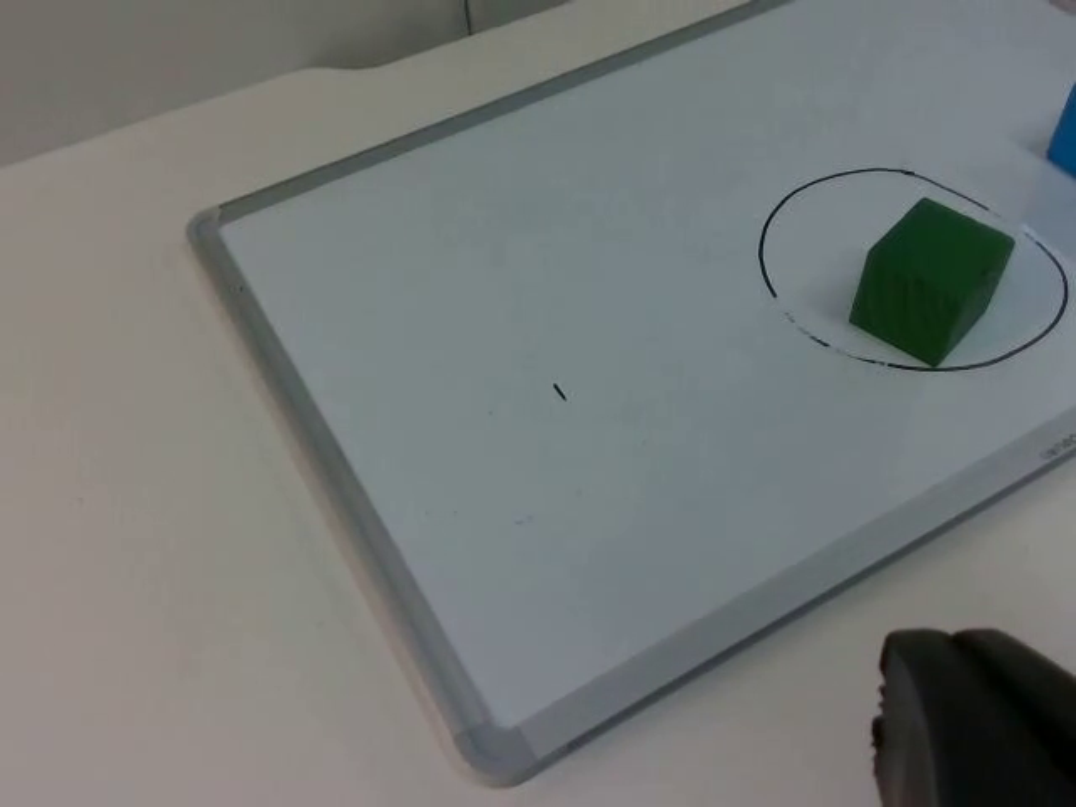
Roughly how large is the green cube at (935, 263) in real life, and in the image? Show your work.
True span ≈ 6.9 cm
Opposite edges: (894, 347), (961, 213)
Span in the image = √((961 - 894)² + (347 - 213)²) = 150 px
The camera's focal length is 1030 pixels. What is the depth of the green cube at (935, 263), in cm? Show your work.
Depth = focal length × true span / span in the image = 1030 × 6.9 / 150 = 47.4 cm
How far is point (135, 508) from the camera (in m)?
0.479
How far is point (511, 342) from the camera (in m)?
0.528
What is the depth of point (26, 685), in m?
0.425
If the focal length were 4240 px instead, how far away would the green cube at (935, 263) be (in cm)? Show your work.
Depth = focal length × true span / span in the image = 4240 × 6.9 / 150 = 195.0 cm
